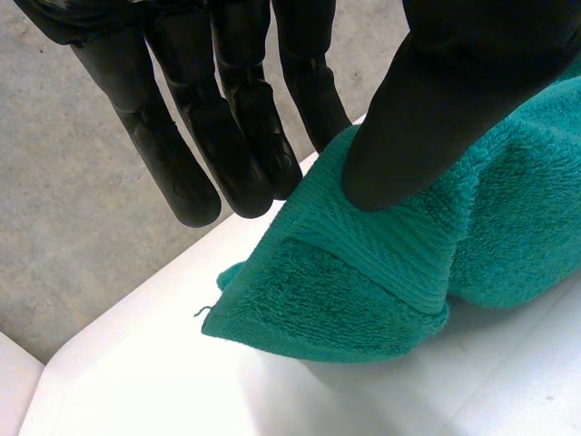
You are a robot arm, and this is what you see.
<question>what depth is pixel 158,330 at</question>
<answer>about 17.8 inches</answer>
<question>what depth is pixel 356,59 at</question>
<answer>about 28.4 inches</answer>
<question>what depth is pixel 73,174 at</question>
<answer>about 22.1 inches</answer>
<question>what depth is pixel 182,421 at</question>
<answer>about 11.6 inches</answer>
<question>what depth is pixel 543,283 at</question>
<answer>about 7.6 inches</answer>
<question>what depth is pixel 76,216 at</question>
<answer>about 22.6 inches</answer>
